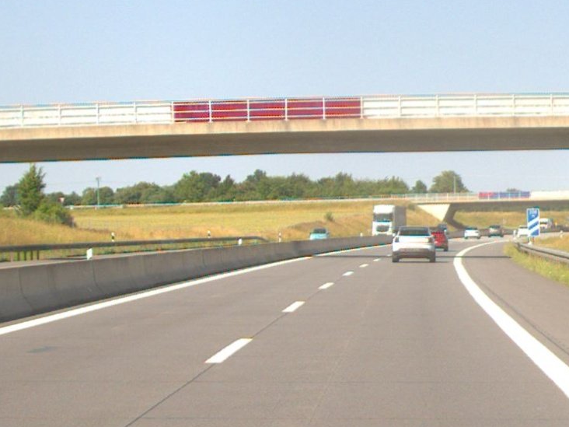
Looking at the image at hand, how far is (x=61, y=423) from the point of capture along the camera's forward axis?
19.7 m

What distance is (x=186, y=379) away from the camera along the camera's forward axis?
2535 centimetres

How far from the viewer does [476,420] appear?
20013 mm

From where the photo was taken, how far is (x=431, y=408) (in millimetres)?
21532

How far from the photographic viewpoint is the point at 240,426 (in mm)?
19562

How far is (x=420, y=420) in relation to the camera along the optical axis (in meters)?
20.0

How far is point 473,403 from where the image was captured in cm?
2208

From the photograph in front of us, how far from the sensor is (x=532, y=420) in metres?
20.0
